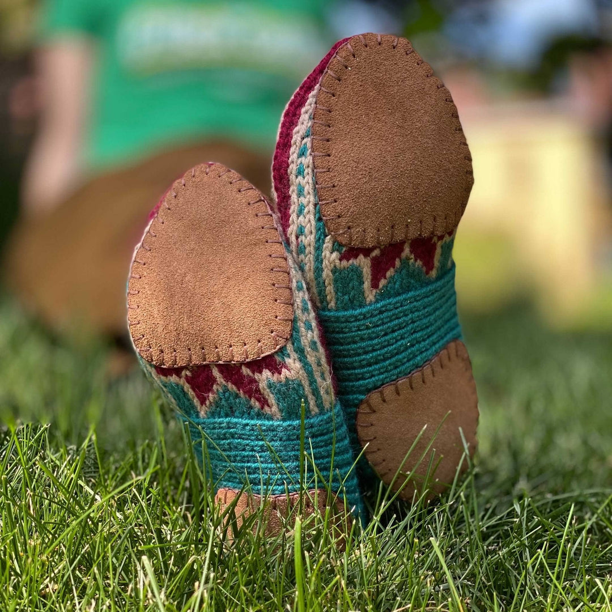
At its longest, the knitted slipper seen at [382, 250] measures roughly 24 cm.
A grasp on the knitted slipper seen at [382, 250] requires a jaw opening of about 8 cm.
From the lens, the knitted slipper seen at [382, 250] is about 57 cm away.
